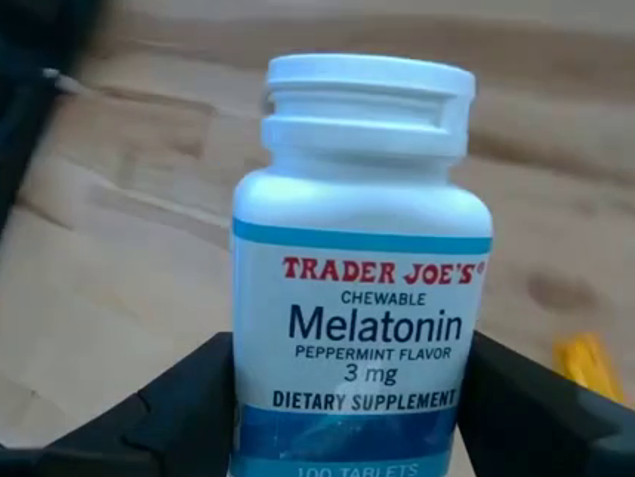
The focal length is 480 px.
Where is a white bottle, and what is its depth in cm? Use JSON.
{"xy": [361, 236], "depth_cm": 7.9}
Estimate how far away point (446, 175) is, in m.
0.084
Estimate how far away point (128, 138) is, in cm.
39.4
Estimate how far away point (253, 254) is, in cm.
8.1
